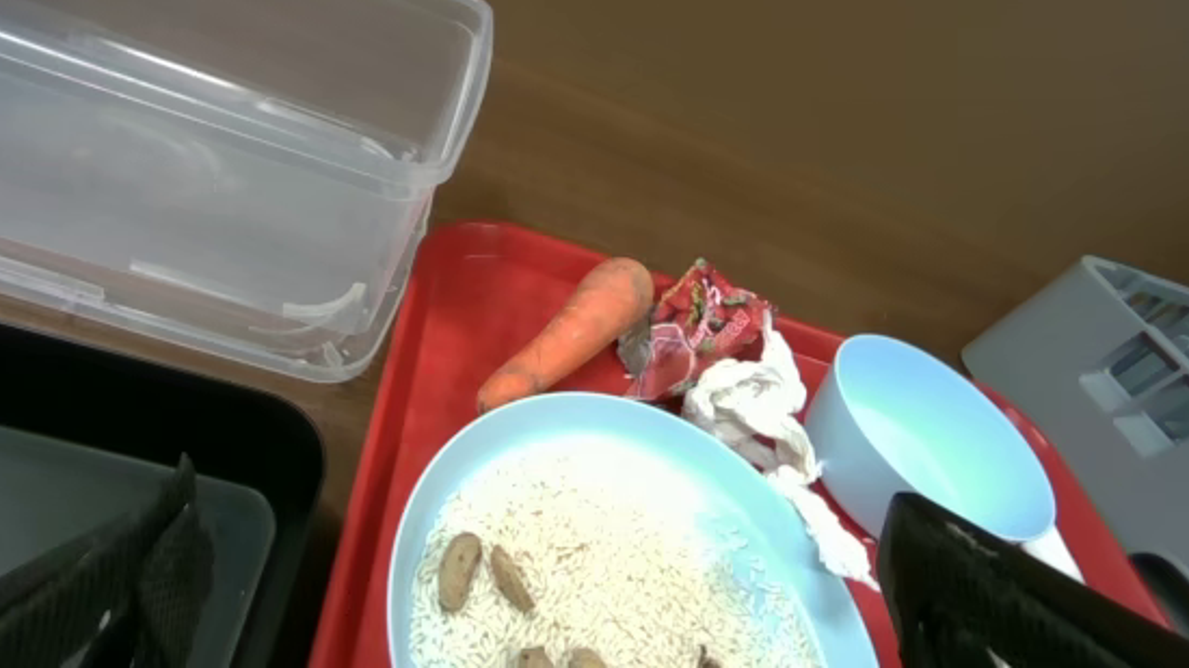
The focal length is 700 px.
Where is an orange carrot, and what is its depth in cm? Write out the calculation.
Position in the image: (612, 299)
Edge pixels: (547, 324), (585, 362)
Size in pixels = √((585 - 547)² + (362 - 324)²) = 54 px
Real size ≈ 2.5 cm
Depth = focal length · real size / size in pixels = 700 · 2.5 / 54 = 32.4 cm
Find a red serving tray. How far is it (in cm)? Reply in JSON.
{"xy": [496, 275], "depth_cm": 37.6}
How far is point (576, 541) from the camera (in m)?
0.27
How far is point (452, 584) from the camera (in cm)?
23.2
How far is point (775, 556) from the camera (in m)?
0.29
